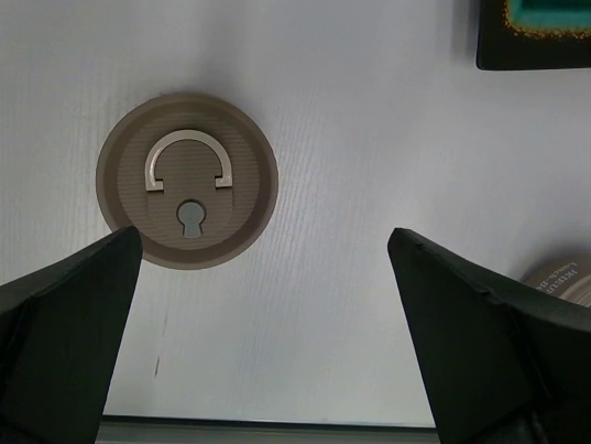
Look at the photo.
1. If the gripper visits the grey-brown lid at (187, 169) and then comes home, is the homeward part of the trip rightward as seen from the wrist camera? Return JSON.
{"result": "yes"}
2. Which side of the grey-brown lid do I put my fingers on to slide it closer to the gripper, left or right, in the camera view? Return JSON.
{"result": "left"}
